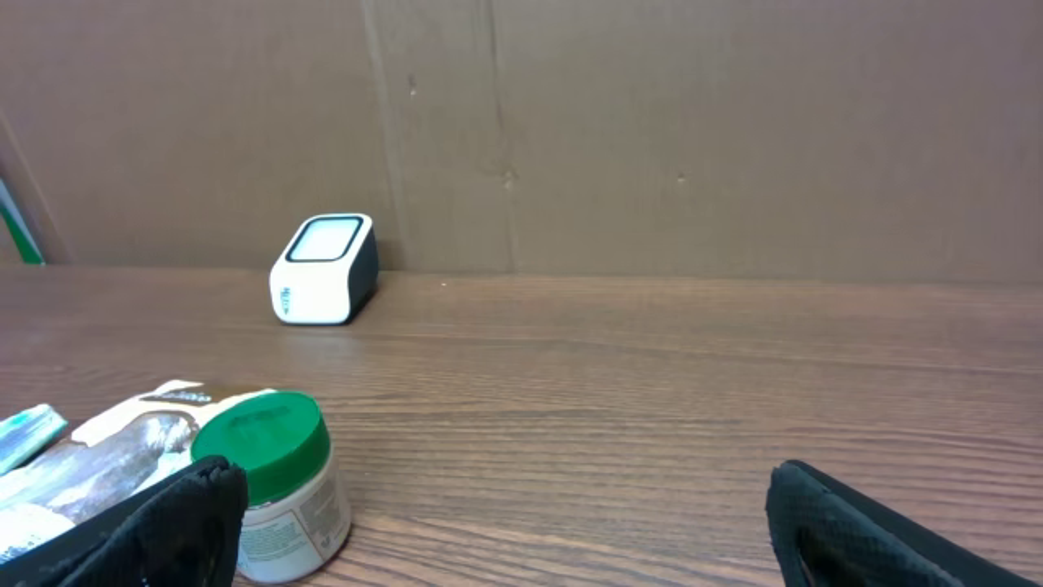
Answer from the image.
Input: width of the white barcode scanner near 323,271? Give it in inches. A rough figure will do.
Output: 4 in wide.
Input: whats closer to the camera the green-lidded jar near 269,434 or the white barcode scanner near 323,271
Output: the green-lidded jar
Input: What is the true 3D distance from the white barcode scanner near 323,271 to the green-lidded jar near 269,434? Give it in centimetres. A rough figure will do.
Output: They're about 30 cm apart.
